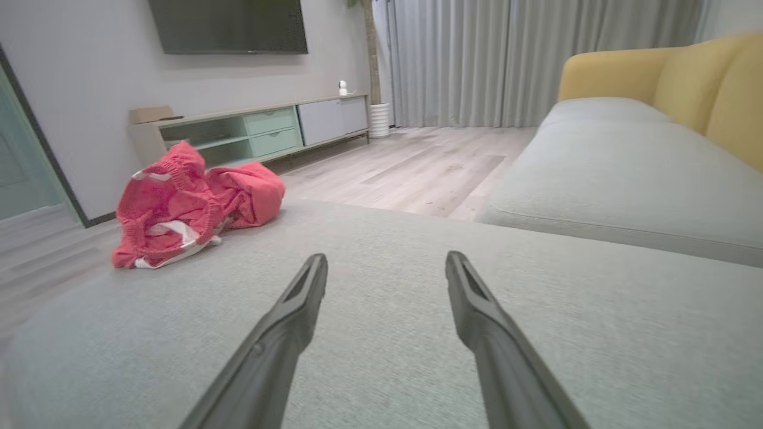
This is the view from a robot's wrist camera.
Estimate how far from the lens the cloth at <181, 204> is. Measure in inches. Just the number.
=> 17.3
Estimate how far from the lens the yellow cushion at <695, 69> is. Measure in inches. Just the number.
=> 48.7
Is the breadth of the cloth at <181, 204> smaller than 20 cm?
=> yes
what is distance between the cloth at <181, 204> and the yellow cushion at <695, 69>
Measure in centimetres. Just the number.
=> 203.7
